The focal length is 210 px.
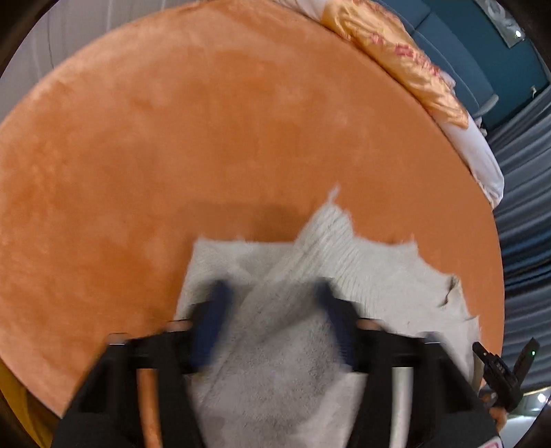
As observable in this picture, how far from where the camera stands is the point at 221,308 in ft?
0.302

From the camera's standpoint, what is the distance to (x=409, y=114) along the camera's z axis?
447 millimetres

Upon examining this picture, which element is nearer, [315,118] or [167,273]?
[167,273]

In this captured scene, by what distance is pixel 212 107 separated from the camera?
0.176 meters

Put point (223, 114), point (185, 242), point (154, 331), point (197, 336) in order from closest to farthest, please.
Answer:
point (197, 336) < point (154, 331) < point (185, 242) < point (223, 114)

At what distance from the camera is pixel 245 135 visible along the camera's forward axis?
0.591ft

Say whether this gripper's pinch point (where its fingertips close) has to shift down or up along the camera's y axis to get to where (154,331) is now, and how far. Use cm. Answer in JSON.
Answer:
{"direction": "down", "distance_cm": 2.8}

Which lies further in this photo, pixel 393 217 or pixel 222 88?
pixel 393 217

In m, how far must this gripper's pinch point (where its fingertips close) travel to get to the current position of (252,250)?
0.029

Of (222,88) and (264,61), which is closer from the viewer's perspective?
(222,88)

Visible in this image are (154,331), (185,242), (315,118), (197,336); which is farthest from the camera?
(315,118)

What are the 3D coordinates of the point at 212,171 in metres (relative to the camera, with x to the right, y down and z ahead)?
(-0.051, -0.047, 0.157)

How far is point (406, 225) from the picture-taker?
0.791ft

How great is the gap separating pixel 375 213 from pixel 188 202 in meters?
0.187

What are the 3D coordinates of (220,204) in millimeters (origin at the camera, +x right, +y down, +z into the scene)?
(-42, -20, 152)

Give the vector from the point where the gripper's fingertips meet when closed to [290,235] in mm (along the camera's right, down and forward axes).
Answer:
(10, -32, 37)

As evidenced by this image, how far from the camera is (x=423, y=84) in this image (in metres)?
0.533

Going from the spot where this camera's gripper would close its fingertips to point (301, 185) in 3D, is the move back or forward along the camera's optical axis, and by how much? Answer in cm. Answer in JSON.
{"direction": "forward", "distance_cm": 5.7}

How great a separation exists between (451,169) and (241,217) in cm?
68.1

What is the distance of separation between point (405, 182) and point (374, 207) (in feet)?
0.367

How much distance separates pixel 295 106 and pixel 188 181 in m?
0.163

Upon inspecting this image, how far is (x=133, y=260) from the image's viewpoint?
11.5 centimetres

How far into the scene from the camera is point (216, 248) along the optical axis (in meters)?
0.131

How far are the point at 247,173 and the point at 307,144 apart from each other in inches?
3.18

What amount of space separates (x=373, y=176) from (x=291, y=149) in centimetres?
11.6

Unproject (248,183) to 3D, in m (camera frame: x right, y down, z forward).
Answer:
(-0.023, -0.039, 0.167)

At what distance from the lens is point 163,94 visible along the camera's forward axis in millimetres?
157
